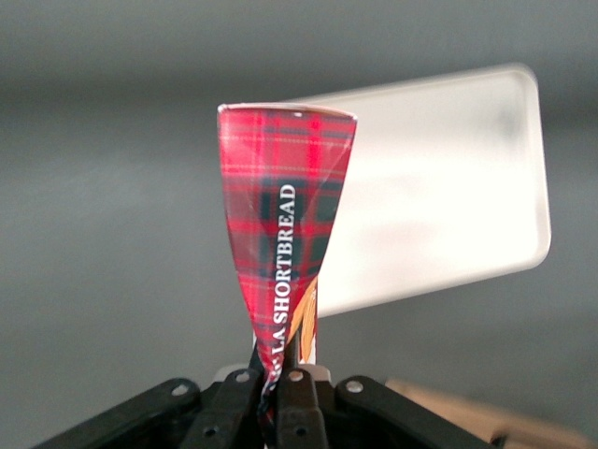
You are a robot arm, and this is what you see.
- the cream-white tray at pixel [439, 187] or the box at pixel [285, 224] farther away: the cream-white tray
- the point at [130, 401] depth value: 104mm
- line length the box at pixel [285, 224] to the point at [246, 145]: 26mm
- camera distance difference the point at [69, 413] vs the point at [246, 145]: 344mm
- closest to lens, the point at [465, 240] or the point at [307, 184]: the point at [307, 184]
